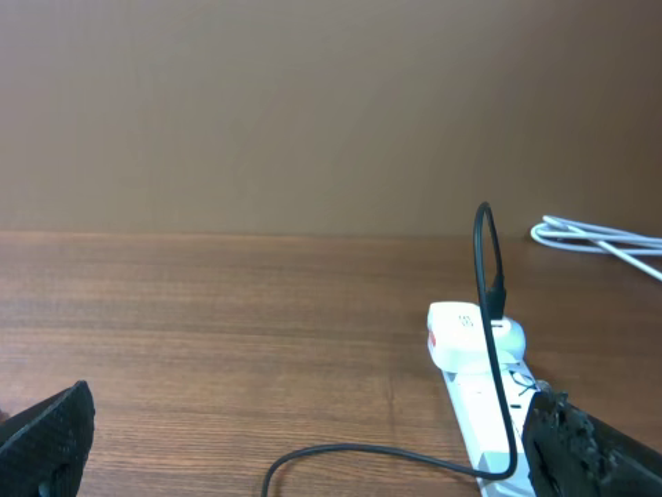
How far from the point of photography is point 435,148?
59.9 centimetres

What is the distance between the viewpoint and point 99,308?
45.6cm

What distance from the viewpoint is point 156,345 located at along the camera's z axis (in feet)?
1.331

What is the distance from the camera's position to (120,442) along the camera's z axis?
308mm

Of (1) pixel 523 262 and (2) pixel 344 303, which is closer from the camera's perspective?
(2) pixel 344 303

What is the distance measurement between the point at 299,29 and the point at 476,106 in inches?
9.49

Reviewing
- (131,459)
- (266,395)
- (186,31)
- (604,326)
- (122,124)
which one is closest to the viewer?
(131,459)

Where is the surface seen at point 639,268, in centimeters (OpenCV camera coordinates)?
(38.6, 2.5, 57.6)

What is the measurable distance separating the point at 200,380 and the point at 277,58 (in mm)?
387

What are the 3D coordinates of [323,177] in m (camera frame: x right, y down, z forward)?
(-0.011, -0.097, 0.611)

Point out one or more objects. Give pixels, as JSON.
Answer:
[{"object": "charger", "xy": [495, 301]}, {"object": "cord", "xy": [625, 249]}]

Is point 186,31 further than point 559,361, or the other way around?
point 186,31

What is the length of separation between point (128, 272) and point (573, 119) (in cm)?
59.2

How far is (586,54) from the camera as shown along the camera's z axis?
55.4cm

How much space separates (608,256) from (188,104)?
0.588m

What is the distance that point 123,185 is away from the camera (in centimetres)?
60.6

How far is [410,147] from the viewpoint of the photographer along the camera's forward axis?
59.7 centimetres

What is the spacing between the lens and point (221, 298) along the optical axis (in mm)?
481
